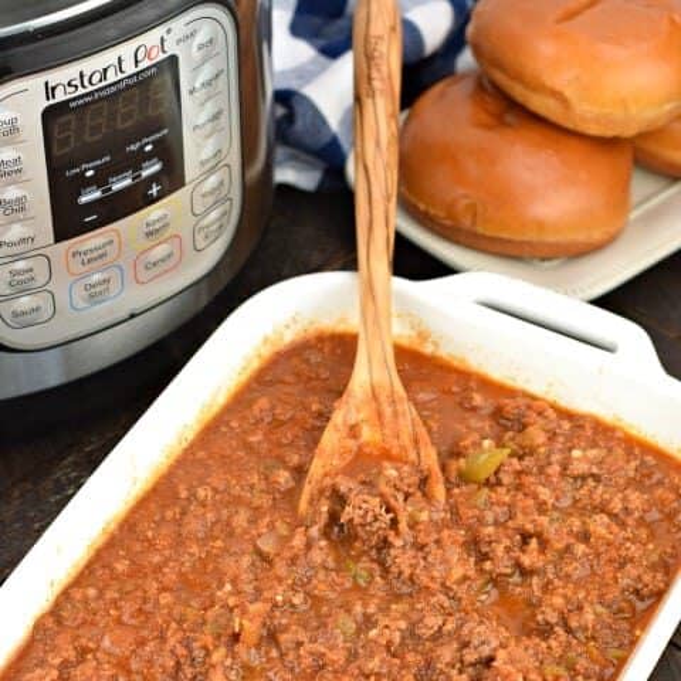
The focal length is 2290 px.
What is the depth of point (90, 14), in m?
0.826
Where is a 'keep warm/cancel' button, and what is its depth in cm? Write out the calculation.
Position in the image: (158, 260)
Edges: (135, 278), (180, 241)
Size in the image = sqrt((180 - 135)^2 + (278 - 241)^2) = 58 px
Actual size: about 2.3 cm
Depth = focal length * actual size / size in the image = 2290 * 2.3 / 58 = 90.8 cm
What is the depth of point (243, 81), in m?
0.916
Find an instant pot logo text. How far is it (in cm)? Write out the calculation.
Position in the image: (107, 71)
Edges: (46, 97), (166, 46)
Size in the image = sqrt((166 - 46)^2 + (97 - 46)^2) = 130 px
Actual size: about 4.8 cm
Depth = focal length * actual size / size in the image = 2290 * 4.8 / 130 = 84.6 cm
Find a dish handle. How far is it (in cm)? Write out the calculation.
Position in the image: (554, 315)
Edges: (426, 281), (659, 358)
Size in the image = sqrt((659 - 426)^2 + (358 - 281)^2) = 245 px
Actual size: about 10.2 cm
Depth = focal length * actual size / size in the image = 2290 * 10.2 / 245 = 95.3 cm
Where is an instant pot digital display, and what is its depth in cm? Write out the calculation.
Position in the image: (114, 149)
Edges: (56, 239), (176, 58)
Size in the image = sqrt((176 - 56)^2 + (239 - 58)^2) = 217 px
Actual size: about 8.2 cm
Depth = focal length * actual size / size in the image = 2290 * 8.2 / 217 = 86.5 cm
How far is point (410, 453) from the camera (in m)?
0.915
